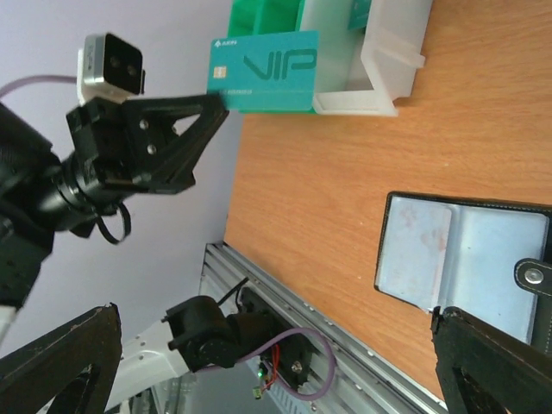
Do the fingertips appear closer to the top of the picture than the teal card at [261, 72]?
No.
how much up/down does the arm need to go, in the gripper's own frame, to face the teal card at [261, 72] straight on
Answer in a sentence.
Offset is 5.2 cm up.
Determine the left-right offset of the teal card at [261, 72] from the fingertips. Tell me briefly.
1.1 cm to the left, approximately.
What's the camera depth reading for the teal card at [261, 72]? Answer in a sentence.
The camera is 24.0 cm from the teal card at [261, 72].
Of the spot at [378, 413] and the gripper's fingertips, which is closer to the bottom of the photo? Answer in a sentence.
The spot at [378, 413] is nearer the bottom of the photo than the gripper's fingertips.
